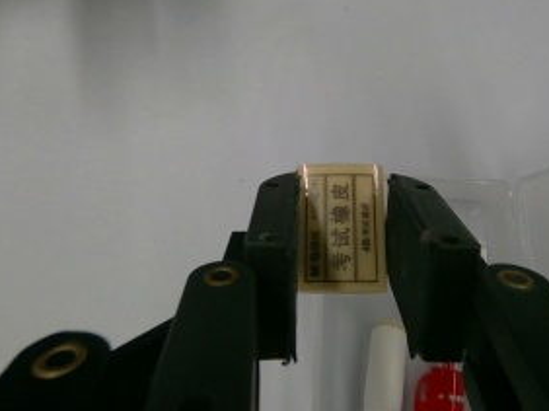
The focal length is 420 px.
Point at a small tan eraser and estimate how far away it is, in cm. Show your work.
Pixel: (343, 267)
Endpoints: (342, 164), (342, 291)
Apparent span = 291 - 164 = 127 px
Physical span ≈ 2.6 cm
Distance from the camera = focal length * physical span / apparent span = 420 * 2.6 / 127 = 8.6 cm
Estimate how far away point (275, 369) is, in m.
0.156
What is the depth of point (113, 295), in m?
0.166
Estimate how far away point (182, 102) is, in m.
0.197
